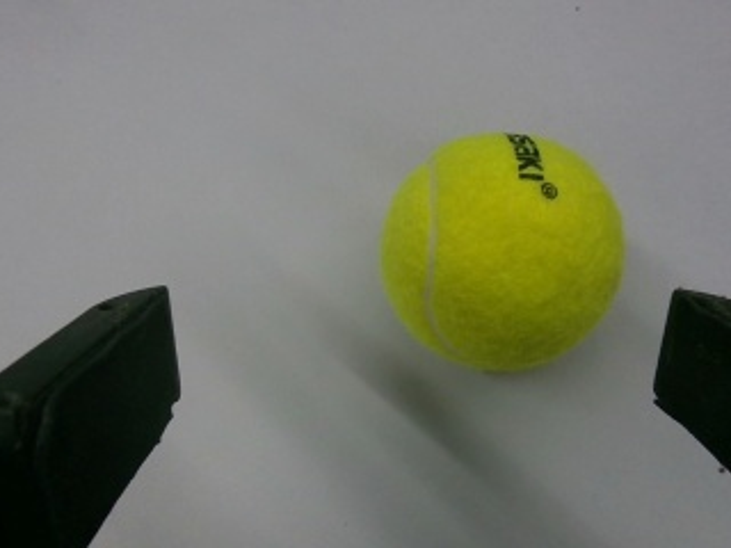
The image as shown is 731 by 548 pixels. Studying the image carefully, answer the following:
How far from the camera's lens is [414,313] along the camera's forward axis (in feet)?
0.420

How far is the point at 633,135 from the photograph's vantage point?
0.193 metres

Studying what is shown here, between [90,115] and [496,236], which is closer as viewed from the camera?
[496,236]

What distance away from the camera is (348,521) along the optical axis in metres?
0.149

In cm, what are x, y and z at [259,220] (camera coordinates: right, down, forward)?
(-4.0, -2.0, 18.8)

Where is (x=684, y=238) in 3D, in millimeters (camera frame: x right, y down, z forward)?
(115, -13, 176)

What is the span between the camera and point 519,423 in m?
0.157

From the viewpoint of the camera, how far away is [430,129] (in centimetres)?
19.9

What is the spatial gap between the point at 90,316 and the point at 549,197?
0.093 meters

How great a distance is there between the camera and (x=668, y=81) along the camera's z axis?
0.202m

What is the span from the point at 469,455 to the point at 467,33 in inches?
6.85

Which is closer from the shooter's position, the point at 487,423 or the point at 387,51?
the point at 487,423

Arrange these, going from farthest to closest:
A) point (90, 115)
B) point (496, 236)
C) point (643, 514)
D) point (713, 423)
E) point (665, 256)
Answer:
point (90, 115) > point (665, 256) > point (643, 514) > point (496, 236) > point (713, 423)

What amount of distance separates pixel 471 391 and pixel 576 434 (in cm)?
3.5

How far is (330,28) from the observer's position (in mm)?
221

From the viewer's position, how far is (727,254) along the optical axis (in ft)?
0.568

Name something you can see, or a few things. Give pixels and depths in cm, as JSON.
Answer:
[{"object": "loose tennis ball", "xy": [501, 254], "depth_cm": 10.9}]

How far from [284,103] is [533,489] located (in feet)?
0.559
